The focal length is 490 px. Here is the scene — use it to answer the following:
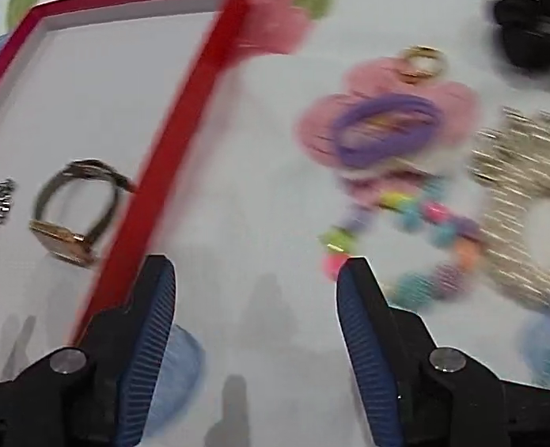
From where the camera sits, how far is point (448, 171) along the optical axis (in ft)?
0.651

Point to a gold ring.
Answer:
(422,64)

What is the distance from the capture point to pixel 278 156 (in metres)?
0.233

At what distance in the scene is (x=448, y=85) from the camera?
0.214m

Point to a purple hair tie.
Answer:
(387, 127)

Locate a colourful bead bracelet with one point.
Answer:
(407,234)

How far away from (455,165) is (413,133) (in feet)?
0.076

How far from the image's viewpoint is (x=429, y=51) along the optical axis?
226mm

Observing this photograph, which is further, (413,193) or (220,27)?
(220,27)

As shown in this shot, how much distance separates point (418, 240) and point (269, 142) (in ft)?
0.296

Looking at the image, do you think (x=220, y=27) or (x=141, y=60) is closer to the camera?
(x=220, y=27)

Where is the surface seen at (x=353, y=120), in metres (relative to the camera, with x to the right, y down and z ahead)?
(0.035, -0.045, 0.210)

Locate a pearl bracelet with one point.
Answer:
[549,226]

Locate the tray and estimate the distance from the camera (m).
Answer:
[161, 147], 0.235 m

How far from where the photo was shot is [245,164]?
238mm

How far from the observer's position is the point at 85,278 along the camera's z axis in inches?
9.54

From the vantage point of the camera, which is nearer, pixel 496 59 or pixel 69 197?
pixel 496 59

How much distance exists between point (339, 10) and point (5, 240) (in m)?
0.251

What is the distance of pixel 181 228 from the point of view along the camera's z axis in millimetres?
234

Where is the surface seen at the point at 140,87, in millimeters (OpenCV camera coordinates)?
(-87, -87, 297)

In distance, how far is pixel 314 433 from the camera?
0.169 m
